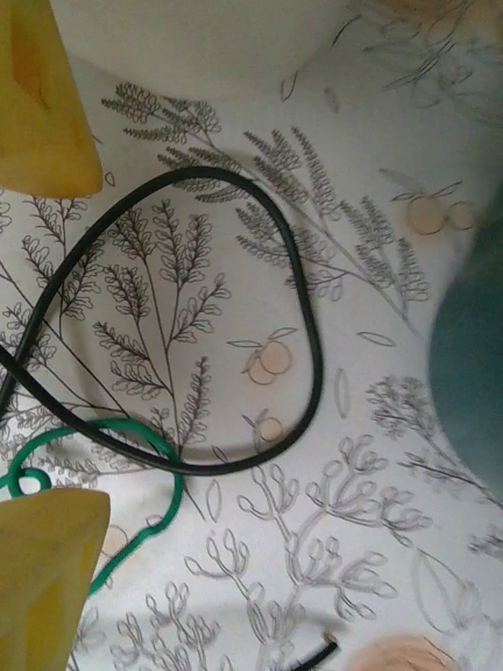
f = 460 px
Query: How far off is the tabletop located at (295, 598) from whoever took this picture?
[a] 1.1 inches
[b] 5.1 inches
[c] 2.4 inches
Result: [b] 5.1 inches
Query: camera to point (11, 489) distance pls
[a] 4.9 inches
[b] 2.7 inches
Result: [a] 4.9 inches
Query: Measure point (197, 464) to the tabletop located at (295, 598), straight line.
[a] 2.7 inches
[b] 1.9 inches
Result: [b] 1.9 inches
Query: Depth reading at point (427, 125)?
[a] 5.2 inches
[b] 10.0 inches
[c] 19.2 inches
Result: [a] 5.2 inches
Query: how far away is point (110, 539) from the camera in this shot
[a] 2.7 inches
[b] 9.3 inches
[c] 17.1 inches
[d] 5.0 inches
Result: [d] 5.0 inches
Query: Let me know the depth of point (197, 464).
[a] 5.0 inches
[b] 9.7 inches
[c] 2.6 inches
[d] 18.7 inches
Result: [a] 5.0 inches
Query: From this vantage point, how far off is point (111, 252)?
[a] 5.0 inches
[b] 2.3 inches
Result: [a] 5.0 inches
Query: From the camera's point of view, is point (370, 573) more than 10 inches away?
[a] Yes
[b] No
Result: [b] No
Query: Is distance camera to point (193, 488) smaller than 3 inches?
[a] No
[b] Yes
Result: [a] No
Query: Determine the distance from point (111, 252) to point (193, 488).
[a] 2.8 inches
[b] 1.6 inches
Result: [a] 2.8 inches
